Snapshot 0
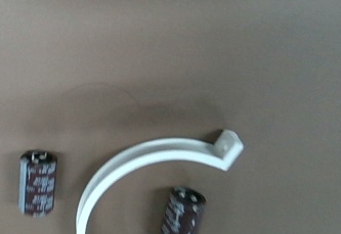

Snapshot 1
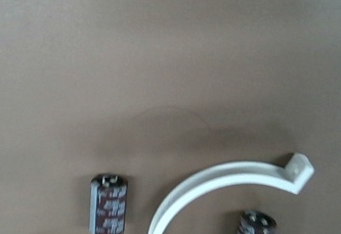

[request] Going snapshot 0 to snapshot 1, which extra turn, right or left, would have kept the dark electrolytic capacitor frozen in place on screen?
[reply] Right
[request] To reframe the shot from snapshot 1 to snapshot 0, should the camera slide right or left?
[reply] Right
